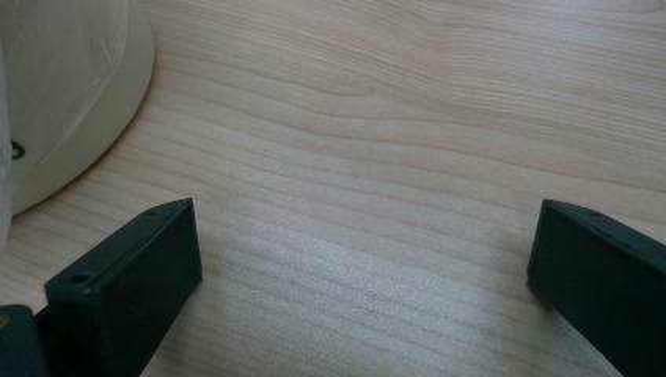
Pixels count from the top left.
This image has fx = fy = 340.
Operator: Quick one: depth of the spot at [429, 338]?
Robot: It's roughly 9.7 cm from the lens.
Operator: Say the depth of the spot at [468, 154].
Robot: I'd say 12.0 cm.
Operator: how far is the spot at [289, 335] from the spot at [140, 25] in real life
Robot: It comes to 12.8 cm.
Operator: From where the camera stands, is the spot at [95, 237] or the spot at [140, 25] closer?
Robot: The closer one is the spot at [95, 237].
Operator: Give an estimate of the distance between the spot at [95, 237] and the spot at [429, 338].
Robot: My estimate is 11.0 cm.
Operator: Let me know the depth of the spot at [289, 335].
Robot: 9.8 cm or so.
